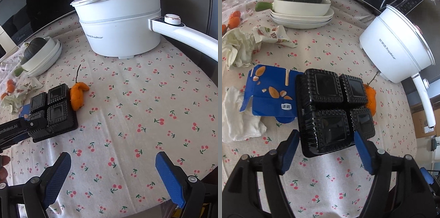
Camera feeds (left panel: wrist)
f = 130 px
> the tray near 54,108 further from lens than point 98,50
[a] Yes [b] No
b
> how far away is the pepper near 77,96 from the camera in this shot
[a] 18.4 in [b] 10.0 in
b
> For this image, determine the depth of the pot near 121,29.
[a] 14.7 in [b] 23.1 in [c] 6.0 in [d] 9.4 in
d
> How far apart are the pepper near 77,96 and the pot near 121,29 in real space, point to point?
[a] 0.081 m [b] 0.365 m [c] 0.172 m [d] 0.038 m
c
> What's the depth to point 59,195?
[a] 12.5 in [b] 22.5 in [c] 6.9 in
c
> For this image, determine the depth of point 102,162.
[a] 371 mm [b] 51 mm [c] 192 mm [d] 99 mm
c
